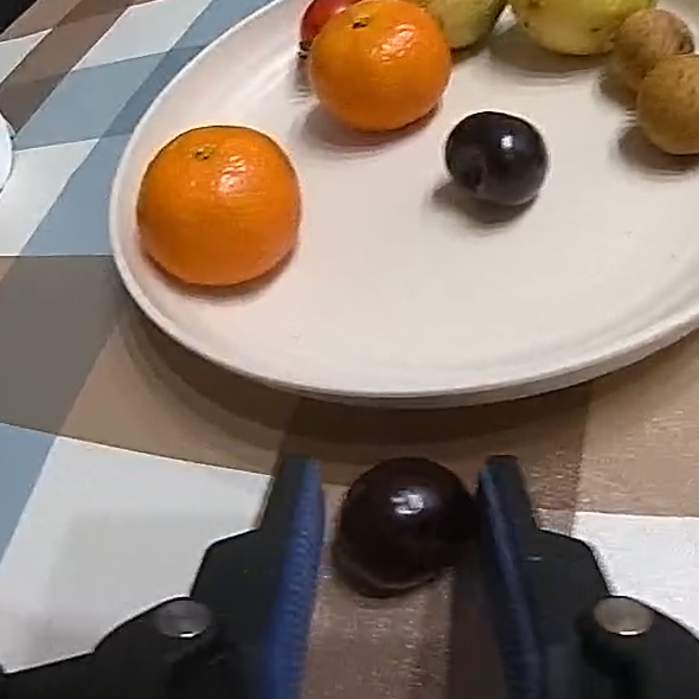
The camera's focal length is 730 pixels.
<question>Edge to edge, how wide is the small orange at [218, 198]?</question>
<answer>0.041 metres.</answer>
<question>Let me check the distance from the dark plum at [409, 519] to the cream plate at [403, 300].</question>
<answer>0.065 metres.</answer>
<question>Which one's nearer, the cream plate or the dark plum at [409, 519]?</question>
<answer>The dark plum.</answer>
